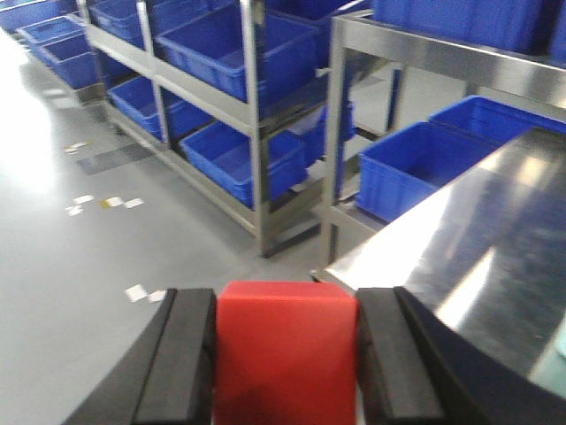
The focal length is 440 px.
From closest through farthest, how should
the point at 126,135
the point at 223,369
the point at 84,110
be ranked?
the point at 223,369 < the point at 126,135 < the point at 84,110

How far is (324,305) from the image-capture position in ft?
0.34

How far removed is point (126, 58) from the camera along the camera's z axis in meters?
1.88

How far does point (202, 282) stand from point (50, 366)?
497mm

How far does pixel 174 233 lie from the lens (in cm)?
170.9

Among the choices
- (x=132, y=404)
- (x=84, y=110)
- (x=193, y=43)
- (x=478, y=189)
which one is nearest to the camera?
(x=132, y=404)

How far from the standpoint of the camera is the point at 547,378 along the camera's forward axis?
0.35m

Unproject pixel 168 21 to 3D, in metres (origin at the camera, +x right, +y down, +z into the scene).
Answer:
(-0.469, -0.724, 1.817)

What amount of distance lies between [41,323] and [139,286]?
0.30 metres

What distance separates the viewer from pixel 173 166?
193.7 cm

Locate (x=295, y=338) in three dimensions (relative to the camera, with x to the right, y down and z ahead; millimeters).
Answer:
(3, 33, 103)

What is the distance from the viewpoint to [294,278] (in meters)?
1.52

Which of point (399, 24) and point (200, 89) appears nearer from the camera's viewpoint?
point (399, 24)

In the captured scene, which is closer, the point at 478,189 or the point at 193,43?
the point at 478,189

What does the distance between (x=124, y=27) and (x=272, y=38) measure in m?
0.65

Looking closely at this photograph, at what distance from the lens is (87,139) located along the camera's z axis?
234.9 centimetres

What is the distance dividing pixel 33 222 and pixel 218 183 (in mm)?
774

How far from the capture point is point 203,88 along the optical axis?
145.6 cm

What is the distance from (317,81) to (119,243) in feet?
3.10

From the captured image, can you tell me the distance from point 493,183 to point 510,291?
21.4cm

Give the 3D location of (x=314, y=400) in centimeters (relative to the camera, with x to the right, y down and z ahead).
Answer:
(0.8, 4.9, 10.5)

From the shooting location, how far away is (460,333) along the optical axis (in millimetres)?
391
